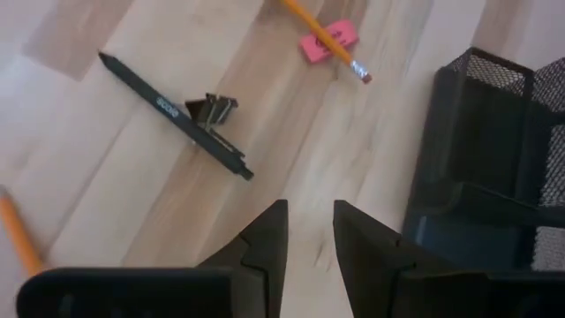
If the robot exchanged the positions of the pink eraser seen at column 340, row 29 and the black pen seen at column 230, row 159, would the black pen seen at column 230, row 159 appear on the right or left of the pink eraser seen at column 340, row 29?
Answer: Right
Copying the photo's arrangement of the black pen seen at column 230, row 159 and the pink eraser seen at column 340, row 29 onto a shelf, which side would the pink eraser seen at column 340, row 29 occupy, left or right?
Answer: Right
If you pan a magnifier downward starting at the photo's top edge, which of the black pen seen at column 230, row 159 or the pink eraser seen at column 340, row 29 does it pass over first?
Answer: The pink eraser
